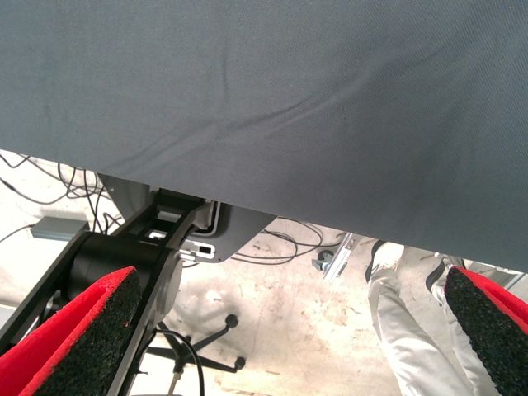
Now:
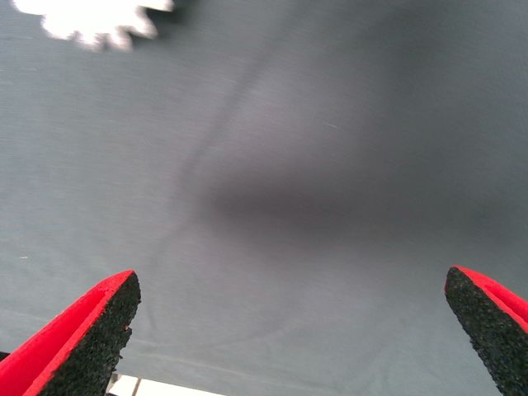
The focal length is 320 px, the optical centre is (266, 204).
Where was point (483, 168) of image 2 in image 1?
out of view
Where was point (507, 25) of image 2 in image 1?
out of view
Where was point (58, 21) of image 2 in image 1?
out of view
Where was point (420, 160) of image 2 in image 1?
out of view
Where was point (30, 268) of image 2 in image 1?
[109, 18]
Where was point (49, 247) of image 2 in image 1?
out of view
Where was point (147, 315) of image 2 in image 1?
[219, 78]
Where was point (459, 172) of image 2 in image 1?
out of view
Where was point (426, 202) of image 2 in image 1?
out of view
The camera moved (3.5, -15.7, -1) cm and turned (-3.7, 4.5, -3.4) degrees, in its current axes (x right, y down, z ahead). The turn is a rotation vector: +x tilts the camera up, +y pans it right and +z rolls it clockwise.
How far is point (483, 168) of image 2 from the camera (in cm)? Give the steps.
Same point in image 1: out of view, so can't triangulate
Depth: about 12.2 cm
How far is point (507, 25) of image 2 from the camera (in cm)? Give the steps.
Same point in image 1: out of view, so can't triangulate
Depth: about 9.3 cm
